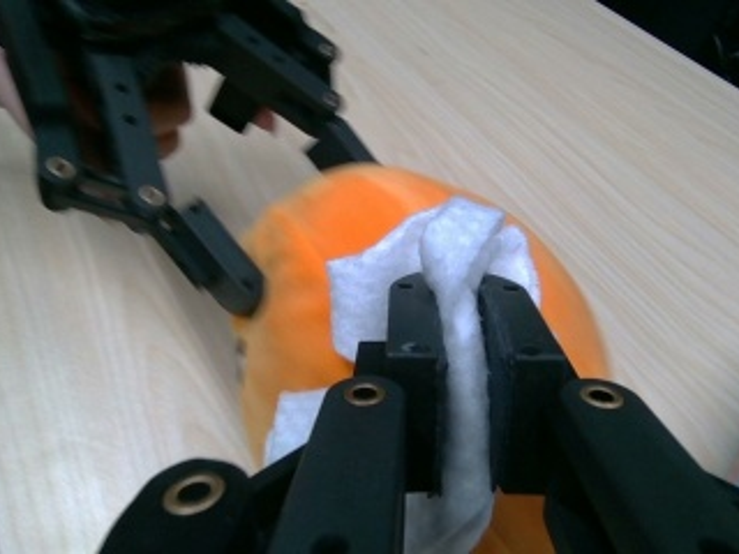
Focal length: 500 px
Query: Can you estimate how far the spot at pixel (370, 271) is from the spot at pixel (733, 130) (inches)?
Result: It comes to 17.1 in.
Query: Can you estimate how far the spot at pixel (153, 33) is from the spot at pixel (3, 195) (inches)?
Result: It comes to 6.8 in.
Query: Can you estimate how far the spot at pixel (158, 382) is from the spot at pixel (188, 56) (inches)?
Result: It comes to 5.2 in.
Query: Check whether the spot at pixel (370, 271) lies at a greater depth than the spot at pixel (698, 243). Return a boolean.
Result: False
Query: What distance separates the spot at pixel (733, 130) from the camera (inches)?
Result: 15.6 in or so.
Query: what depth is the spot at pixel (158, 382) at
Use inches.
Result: Somewhere near 8.7 in.
